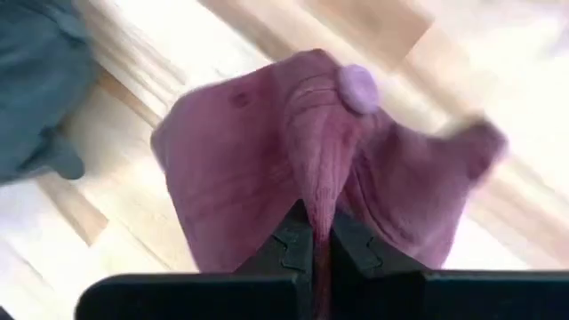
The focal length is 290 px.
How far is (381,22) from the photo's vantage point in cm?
19.6

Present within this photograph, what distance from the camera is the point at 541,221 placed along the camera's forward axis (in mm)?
186

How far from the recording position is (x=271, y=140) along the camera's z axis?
124mm

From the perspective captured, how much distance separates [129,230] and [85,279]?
6.1 cm

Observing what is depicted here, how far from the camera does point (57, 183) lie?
0.790ft

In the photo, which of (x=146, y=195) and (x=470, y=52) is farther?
(x=146, y=195)

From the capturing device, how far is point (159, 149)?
5.27 inches

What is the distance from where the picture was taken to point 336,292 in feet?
0.245

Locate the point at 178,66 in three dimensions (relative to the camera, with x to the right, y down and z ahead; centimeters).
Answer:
(-8.6, -7.2, 22.0)

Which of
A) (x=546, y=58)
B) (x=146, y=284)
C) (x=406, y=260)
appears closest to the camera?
(x=146, y=284)

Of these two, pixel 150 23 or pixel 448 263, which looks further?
pixel 150 23

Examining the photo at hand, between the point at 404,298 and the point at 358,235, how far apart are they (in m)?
0.033

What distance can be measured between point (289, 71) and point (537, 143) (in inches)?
7.06

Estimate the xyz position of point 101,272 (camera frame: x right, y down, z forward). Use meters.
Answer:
(-0.157, 0.094, 0.238)

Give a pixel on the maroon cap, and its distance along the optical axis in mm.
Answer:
(268, 169), 122 mm

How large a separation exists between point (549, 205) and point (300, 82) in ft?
0.637

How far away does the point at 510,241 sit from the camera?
190 millimetres

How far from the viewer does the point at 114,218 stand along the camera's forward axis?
0.767ft
